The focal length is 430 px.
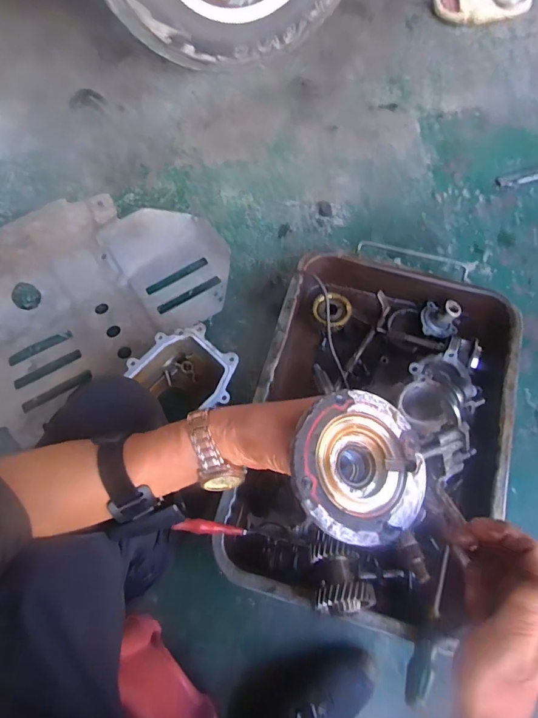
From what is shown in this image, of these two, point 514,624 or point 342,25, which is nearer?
point 514,624

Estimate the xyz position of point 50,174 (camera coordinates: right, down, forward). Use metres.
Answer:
(-0.544, -0.460, 1.078)

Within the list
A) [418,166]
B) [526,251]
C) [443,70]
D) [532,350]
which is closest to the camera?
[532,350]

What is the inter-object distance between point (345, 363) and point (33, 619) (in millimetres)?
644

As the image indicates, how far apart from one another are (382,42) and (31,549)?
148.4 centimetres

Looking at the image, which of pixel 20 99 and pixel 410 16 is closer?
pixel 20 99

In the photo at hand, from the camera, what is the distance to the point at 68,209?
922 millimetres

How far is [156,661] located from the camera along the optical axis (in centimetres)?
64.0

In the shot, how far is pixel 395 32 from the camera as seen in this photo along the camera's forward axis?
1.29 m

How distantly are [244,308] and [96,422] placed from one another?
0.53 meters

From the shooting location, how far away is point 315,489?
31.0 cm

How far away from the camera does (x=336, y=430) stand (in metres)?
0.34

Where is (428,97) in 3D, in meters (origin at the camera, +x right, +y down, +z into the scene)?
(0.443, -0.727, 1.206)

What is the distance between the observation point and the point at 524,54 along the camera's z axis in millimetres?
1245

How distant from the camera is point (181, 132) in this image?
121.9 centimetres

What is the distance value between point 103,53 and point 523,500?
1449 millimetres

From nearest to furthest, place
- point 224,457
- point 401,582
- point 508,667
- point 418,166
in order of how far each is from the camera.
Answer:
point 508,667
point 224,457
point 401,582
point 418,166

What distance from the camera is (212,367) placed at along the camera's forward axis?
844 millimetres

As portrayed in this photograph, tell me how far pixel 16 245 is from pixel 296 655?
93.9cm

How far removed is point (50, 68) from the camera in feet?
3.79

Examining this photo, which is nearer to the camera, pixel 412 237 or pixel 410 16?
pixel 412 237

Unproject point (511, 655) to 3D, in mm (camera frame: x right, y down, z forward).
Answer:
(140, 171, 250)

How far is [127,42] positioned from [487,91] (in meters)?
0.97
